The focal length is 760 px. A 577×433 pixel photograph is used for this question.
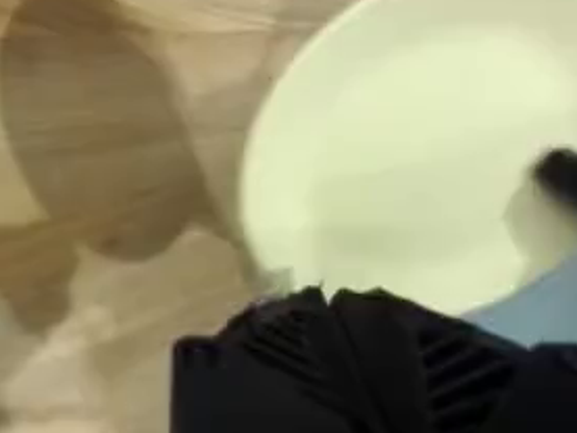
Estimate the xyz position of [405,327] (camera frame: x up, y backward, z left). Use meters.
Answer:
(-0.026, -0.181, -0.026)

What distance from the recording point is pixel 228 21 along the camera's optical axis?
0.35 m

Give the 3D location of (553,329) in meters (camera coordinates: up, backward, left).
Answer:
(-0.060, -0.428, -0.137)

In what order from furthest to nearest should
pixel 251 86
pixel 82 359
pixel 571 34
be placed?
pixel 251 86 > pixel 82 359 > pixel 571 34

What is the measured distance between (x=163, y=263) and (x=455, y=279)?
13.5cm

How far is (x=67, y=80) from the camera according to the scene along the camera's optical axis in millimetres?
280

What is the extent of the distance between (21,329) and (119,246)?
0.06 metres

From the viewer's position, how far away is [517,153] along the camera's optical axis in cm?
22.5

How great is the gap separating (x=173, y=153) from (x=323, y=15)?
0.451 ft

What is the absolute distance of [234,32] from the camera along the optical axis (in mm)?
360

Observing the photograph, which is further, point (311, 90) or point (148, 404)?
point (148, 404)

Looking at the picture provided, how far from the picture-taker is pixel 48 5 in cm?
27.2

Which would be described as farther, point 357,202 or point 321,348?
point 357,202

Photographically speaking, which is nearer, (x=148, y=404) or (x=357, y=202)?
(x=357, y=202)

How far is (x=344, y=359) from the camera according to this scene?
0.17m

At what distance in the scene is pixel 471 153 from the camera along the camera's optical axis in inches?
8.62

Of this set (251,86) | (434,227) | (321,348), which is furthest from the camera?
(251,86)

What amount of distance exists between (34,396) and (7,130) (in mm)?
100

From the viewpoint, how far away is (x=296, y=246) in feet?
0.68

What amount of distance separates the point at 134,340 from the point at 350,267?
0.427 feet

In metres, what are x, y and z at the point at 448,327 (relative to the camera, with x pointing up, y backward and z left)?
(-0.026, -0.181, -0.036)

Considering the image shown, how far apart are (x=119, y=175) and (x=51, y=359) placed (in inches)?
3.10

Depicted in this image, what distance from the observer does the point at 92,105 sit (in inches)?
11.45
